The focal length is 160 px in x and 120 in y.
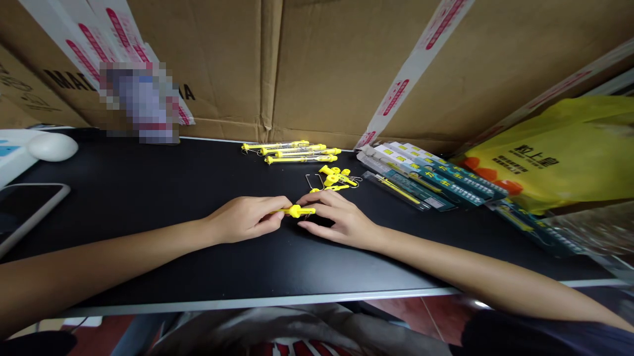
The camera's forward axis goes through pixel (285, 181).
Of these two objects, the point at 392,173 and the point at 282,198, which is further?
the point at 392,173

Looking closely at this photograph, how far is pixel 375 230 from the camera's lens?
223mm

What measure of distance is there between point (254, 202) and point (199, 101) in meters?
0.301

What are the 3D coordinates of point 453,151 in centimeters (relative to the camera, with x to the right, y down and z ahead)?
(48.6, -11.7, 46.7)

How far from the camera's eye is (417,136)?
41.8 cm

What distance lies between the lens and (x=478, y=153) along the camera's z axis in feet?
1.267

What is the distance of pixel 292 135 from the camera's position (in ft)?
1.328

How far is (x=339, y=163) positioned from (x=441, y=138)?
28.2 cm

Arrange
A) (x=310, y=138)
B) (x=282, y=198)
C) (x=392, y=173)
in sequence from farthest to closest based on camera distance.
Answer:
(x=310, y=138), (x=392, y=173), (x=282, y=198)

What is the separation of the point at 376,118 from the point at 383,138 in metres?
0.081

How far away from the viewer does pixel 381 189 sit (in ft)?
1.120

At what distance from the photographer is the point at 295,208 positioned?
0.688ft

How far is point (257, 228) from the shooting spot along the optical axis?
19.7 centimetres

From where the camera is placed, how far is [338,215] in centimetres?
21.0

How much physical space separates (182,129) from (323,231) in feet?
1.369

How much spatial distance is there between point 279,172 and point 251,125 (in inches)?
6.42

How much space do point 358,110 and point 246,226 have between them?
14.76 inches

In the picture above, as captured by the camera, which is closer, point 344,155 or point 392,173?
point 392,173

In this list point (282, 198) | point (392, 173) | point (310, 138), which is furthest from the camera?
point (310, 138)

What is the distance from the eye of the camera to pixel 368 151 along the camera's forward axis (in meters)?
0.382

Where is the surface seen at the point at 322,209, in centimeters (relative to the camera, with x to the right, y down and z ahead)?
(5.2, 4.9, 21.8)

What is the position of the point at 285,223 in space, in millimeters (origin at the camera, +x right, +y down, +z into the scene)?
(1, 84, 244)
